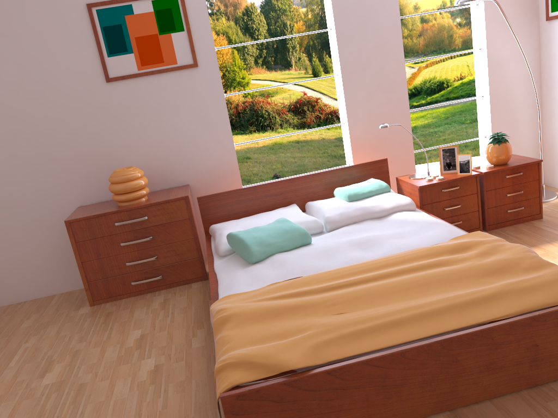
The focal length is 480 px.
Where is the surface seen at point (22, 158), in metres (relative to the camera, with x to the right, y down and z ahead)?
(-1.80, -0.36, 3.38)

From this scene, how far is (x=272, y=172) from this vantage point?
230 inches

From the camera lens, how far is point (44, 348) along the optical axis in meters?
2.81

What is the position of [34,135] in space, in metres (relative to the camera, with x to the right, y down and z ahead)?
(-1.70, -0.51, 3.36)

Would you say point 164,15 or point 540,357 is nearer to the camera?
point 540,357

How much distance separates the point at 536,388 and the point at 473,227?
1680mm

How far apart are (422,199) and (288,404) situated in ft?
6.48

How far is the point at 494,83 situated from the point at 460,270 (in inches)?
94.0

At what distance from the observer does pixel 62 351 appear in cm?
273

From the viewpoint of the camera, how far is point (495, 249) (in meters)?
2.22

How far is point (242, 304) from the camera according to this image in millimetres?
2129

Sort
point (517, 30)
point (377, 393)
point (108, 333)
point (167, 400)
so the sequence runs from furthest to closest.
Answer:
point (517, 30) → point (108, 333) → point (167, 400) → point (377, 393)

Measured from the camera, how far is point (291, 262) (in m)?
2.57

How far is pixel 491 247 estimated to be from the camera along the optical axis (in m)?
2.24

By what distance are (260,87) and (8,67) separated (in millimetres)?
2882

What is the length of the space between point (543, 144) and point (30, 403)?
4103mm

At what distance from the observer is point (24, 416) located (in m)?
2.19

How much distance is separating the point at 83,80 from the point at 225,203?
130 centimetres

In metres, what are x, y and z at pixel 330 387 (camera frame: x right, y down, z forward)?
(0.18, 0.61, 1.65)

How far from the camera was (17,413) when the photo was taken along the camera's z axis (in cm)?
222

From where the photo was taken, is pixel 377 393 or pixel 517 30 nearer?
pixel 377 393

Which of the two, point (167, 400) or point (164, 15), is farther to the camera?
point (164, 15)

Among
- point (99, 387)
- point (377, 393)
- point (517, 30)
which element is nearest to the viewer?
point (377, 393)
